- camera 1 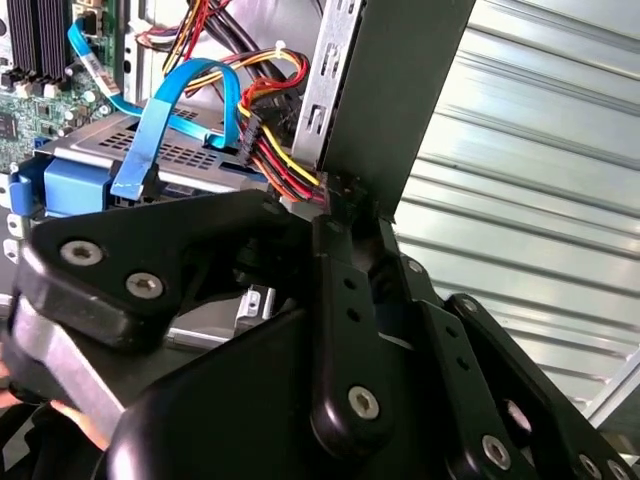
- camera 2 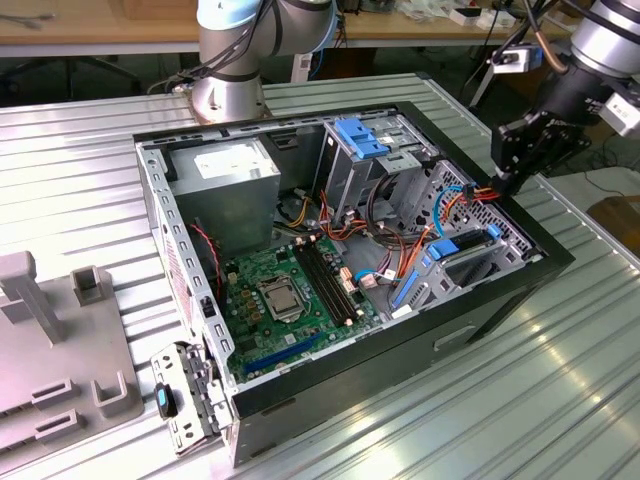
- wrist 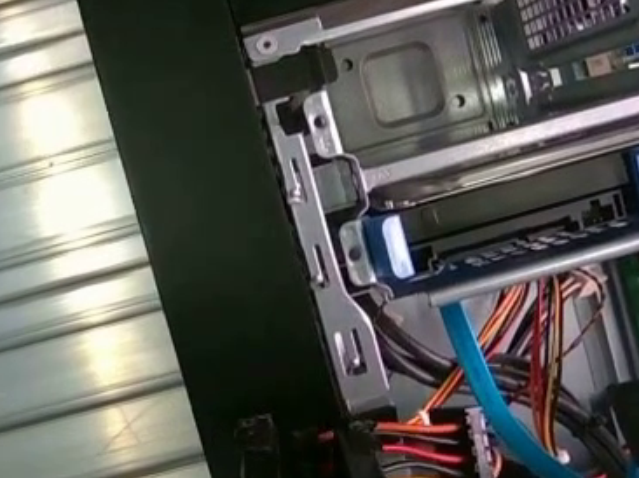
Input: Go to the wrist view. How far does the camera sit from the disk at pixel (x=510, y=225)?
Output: 19.6 cm.
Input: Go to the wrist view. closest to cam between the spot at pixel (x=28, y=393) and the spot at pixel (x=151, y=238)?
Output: The spot at pixel (x=151, y=238).
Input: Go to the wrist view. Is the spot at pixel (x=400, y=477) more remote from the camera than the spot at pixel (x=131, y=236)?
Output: No.
